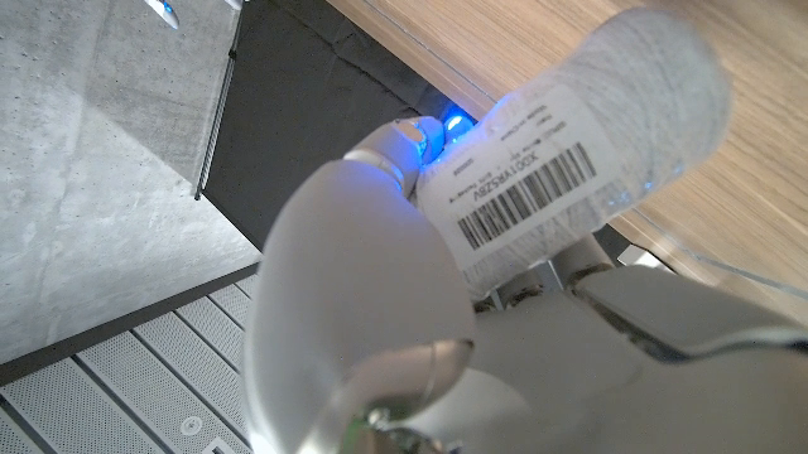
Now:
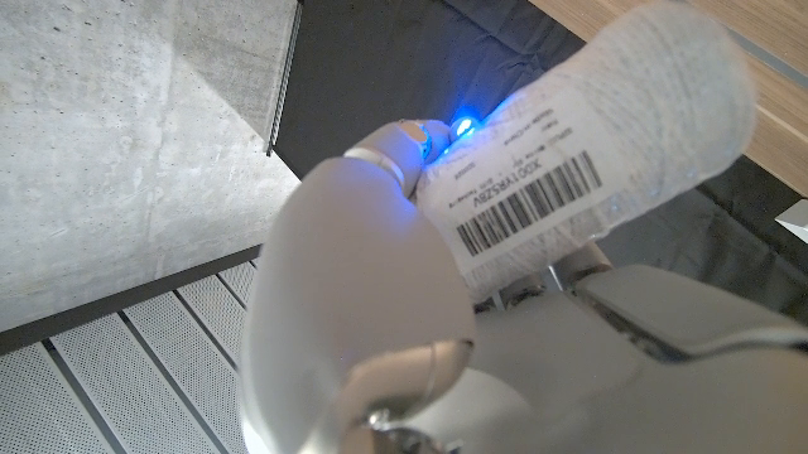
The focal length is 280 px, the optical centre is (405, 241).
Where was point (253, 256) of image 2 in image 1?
[178, 305]
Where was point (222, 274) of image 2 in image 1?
[139, 329]
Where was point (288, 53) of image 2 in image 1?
[219, 102]
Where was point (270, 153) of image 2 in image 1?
[199, 196]
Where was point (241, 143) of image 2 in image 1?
[165, 188]
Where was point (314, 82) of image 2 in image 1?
[248, 131]
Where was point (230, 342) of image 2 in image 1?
[148, 408]
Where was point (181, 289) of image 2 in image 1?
[82, 353]
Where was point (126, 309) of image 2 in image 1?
[2, 388]
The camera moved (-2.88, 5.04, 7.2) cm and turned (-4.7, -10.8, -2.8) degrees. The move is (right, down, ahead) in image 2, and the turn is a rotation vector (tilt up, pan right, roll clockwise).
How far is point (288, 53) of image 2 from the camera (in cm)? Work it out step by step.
Same point in image 1: (219, 102)
Lens distortion: small, but non-square pixels can throw off triangulation
Estimated depth: about 107.7 cm
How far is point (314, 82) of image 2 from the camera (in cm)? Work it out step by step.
Same point in image 1: (248, 131)
Lens distortion: small, but non-square pixels can throw off triangulation
Estimated depth: about 104.1 cm
